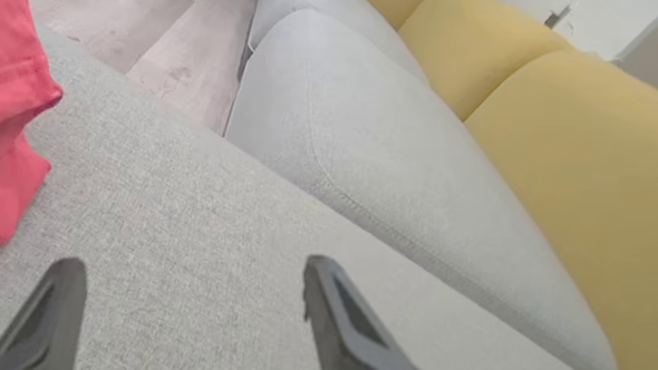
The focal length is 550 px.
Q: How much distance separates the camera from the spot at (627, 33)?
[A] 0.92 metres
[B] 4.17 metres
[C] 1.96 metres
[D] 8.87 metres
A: [C]
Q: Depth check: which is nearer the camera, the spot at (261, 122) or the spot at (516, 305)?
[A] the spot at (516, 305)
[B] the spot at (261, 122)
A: [A]
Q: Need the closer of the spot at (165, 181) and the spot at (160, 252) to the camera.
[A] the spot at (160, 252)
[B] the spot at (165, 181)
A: [A]
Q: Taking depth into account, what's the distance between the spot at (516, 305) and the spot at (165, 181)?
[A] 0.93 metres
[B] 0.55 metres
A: [B]
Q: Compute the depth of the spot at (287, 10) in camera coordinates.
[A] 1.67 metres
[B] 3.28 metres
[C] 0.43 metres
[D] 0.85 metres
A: [A]
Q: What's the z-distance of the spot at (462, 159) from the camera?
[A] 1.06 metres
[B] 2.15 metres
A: [A]
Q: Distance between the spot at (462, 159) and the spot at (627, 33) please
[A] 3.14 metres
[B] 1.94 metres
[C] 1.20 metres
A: [C]
